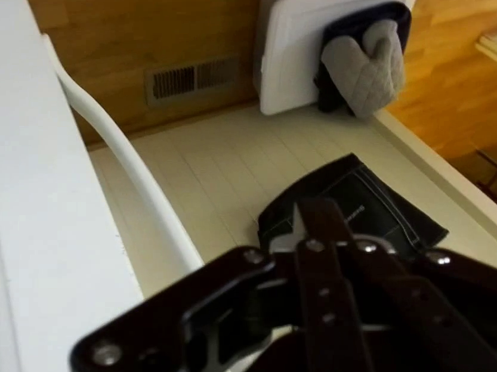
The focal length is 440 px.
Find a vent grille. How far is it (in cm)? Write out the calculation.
Position in the image: (179, 81)
Endpoints: (146, 89), (237, 72)
Size in the image = sqrt((237 - 146)^2 + (89 - 72)^2) = 93 px
Physical size: about 29.5 cm
Distance from the camera = focal length * physical size / size in the image = 440 * 29.5 / 93 = 139.6 cm
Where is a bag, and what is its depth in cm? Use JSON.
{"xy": [381, 216], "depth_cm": 108.0}
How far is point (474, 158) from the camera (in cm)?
263.1
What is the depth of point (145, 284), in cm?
102.5
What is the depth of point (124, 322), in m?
0.09
